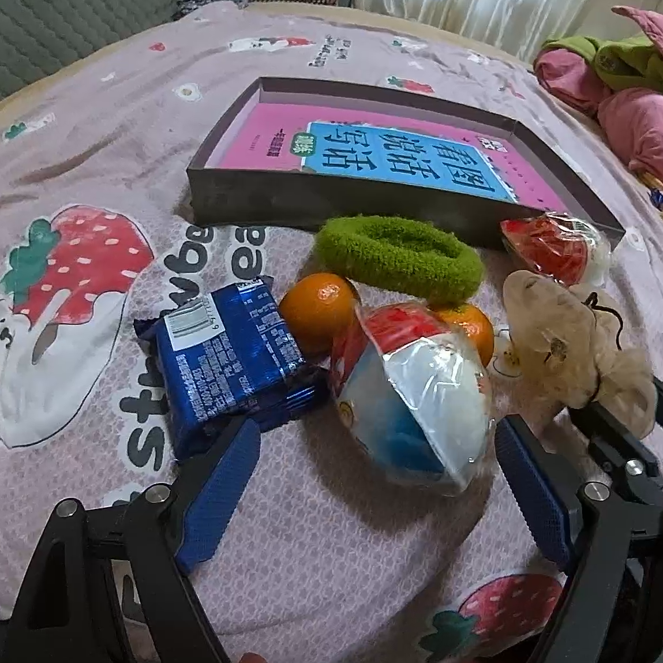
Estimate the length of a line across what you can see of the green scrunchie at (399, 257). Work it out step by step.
Actual size ≈ 7.8 cm
Opposite edges: (319, 229), (482, 282)
Size in pixels = √((482 − 319)² + (282 − 229)²) = 171 px
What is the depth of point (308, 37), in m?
0.520
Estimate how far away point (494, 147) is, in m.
0.341
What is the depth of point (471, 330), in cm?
15.2
